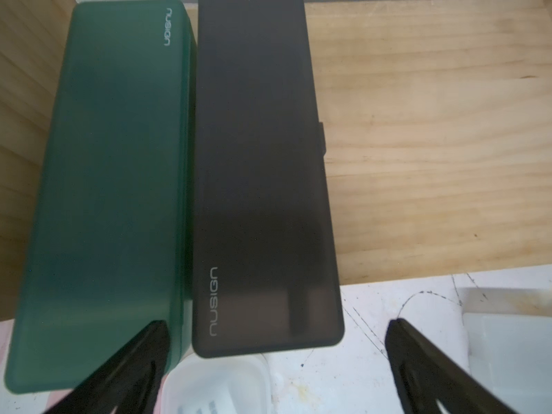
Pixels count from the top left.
Operator: For this image, determine the depth of pixel <380, 19>. Give it in metres.
Robot: 0.177
Operator: the depth at pixel <55, 142> (metres)?
Robot: 0.119
Operator: Which is the more distant of pixel <480, 345> and pixel <385, 161>?
Robot: pixel <480, 345>
Operator: Distance from camera: which is greater, pixel <376, 22> or pixel <27, 348>?
Robot: pixel <376, 22>
Operator: Please tell me the depth of pixel <331, 228> as seen from the camera. Give it in metres.
Robot: 0.114
Operator: Straight-line distance, pixel <331, 228> to pixel <55, 142> (metres)?
Robot: 0.146
